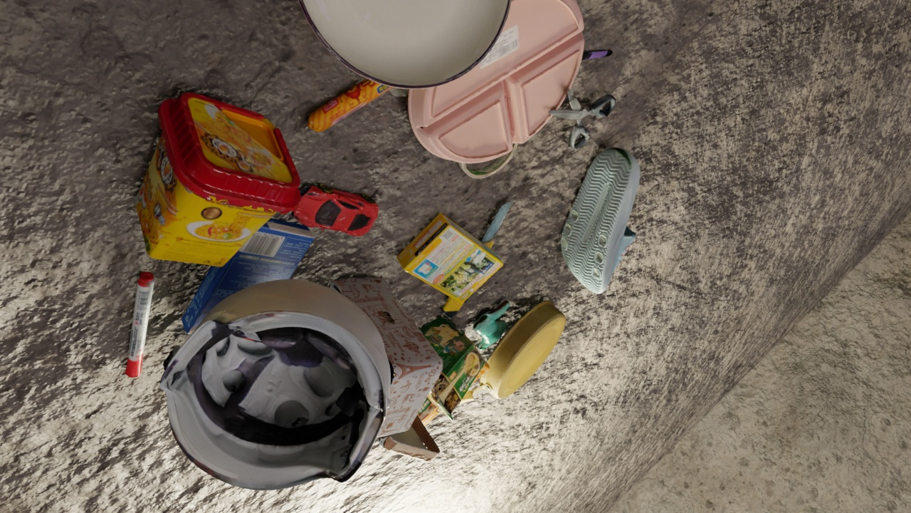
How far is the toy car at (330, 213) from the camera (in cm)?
73.5
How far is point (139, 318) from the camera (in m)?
0.69
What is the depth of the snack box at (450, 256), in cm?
89.9
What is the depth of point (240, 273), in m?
0.72
